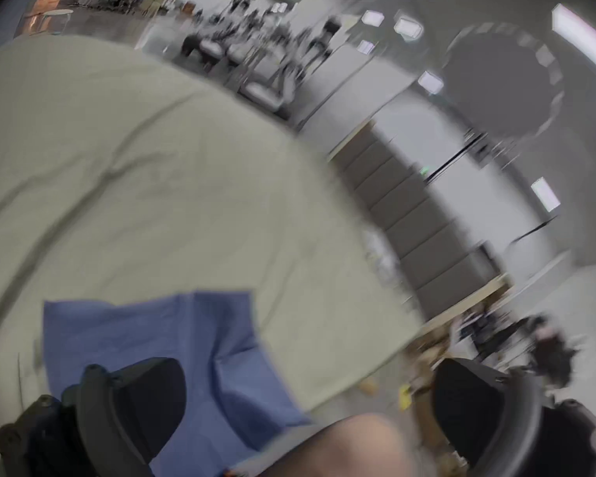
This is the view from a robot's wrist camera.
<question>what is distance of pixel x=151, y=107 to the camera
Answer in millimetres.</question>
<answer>Around 385 mm.</answer>
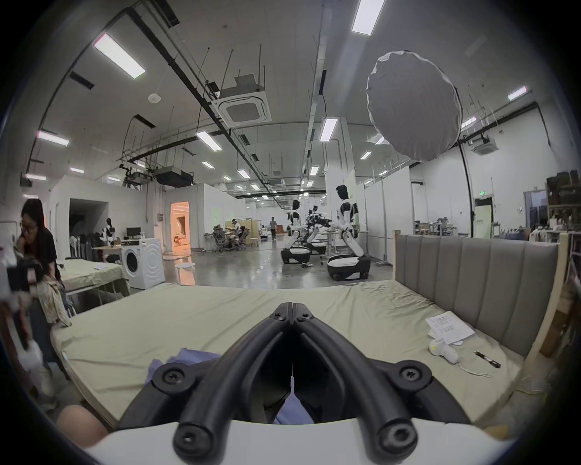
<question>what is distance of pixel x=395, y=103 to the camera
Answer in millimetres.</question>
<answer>Around 860 mm.</answer>
